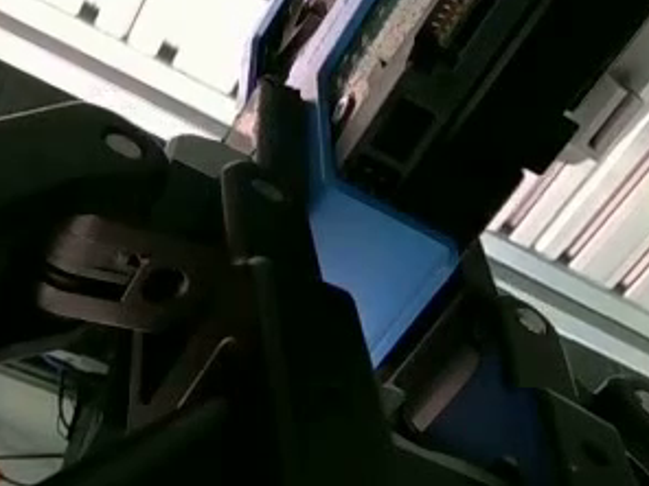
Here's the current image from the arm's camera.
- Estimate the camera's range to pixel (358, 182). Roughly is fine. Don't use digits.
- one hundred thirty-two millimetres
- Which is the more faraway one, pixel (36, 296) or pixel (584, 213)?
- pixel (584, 213)
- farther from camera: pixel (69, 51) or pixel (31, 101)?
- pixel (31, 101)
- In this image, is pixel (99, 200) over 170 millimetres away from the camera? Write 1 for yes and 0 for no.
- 0
